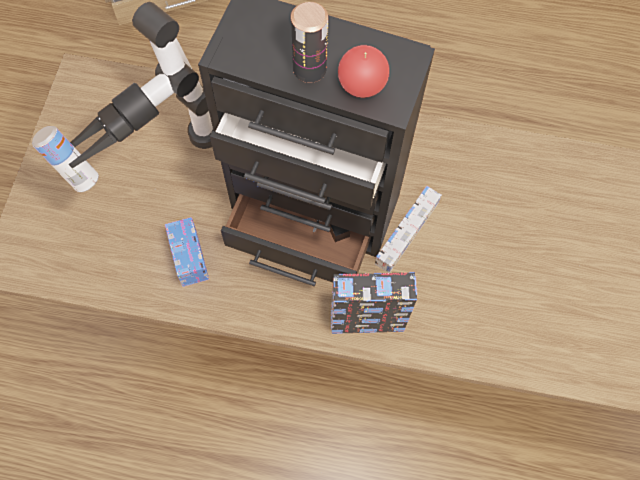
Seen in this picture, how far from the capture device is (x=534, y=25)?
2944 mm

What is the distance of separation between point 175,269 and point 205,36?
59.96 inches

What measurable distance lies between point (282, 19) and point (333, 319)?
1.925 feet

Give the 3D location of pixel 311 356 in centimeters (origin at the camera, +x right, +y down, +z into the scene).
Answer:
(-2.7, 37.5, 243.2)

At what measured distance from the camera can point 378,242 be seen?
62.47 inches

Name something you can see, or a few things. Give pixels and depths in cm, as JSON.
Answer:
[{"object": "box", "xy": [186, 252], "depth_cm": 158.9}]

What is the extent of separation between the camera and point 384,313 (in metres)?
1.47

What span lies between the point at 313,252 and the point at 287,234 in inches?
2.81

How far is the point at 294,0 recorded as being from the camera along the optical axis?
2.98 m

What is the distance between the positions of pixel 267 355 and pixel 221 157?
1192 millimetres

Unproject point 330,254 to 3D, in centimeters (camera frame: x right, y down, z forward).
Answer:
(2.3, 3.2, 164.6)

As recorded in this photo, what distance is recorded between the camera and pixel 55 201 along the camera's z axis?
1.71m

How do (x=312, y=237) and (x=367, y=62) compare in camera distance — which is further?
(x=312, y=237)

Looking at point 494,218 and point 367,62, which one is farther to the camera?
point 494,218

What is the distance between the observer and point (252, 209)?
5.529 feet

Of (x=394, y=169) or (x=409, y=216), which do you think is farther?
(x=409, y=216)

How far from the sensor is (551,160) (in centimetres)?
176.3

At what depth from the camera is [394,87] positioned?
1.19 m
